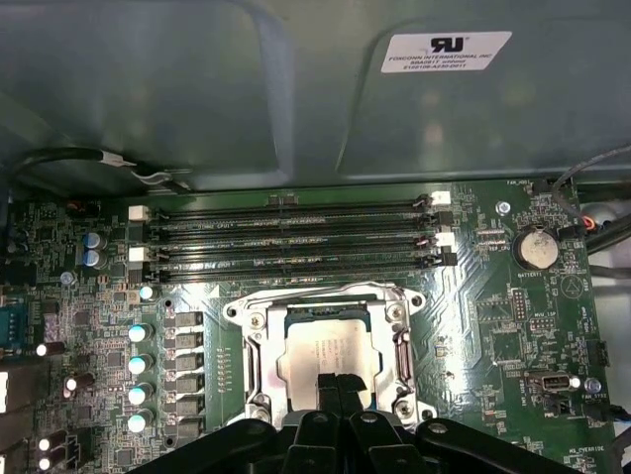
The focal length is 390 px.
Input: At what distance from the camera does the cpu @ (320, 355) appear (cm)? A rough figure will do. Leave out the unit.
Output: 19
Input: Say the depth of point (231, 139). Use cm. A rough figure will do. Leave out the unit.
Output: 16
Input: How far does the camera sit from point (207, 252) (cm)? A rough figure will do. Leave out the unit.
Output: 20
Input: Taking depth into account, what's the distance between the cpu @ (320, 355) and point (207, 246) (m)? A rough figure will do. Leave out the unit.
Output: 0.08
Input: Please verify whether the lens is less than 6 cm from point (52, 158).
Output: nope
